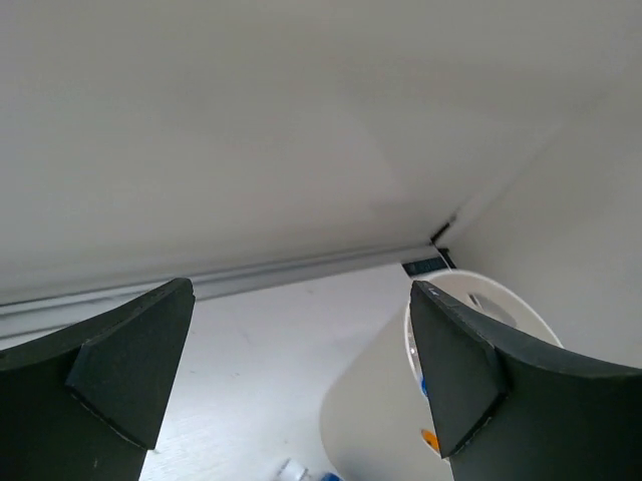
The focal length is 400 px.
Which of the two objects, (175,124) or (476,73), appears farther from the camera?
(476,73)

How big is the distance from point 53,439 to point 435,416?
98 mm

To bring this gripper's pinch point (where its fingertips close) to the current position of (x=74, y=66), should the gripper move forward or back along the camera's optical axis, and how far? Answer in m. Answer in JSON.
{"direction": "forward", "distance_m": 0.138}

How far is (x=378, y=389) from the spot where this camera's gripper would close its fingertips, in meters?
0.26

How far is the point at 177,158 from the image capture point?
0.39 m

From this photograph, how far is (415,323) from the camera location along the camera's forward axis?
143mm

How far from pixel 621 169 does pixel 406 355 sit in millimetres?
507

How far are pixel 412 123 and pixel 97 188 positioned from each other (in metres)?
0.37

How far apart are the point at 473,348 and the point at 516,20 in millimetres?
459

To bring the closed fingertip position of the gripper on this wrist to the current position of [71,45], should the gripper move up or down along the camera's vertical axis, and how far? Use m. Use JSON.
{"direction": "up", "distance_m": 0.158}

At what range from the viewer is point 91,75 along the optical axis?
0.30 meters

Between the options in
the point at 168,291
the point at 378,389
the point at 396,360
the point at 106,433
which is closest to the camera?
the point at 106,433

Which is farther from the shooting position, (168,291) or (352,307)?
(352,307)

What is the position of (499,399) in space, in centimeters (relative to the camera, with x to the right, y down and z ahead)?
(3.6, 3.0, 7.6)

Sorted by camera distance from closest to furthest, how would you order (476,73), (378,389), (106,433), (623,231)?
1. (106,433)
2. (378,389)
3. (476,73)
4. (623,231)

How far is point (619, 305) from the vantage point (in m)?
0.61

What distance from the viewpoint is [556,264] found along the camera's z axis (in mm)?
684

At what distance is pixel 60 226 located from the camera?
40.7cm

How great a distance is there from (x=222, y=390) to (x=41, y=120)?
34.9 cm

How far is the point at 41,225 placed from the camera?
39.6 centimetres

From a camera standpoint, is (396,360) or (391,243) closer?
(396,360)

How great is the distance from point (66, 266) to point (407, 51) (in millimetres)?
448

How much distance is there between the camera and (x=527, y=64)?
0.48 meters

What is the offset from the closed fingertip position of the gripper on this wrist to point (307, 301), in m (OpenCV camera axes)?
(-0.004, 0.072, 0.465)

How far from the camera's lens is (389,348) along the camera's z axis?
35.7 centimetres

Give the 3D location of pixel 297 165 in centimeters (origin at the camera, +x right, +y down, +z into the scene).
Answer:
(-1.9, -9.4, 47.4)

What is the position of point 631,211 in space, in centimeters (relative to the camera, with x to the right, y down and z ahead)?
(47.4, -4.8, 58.0)
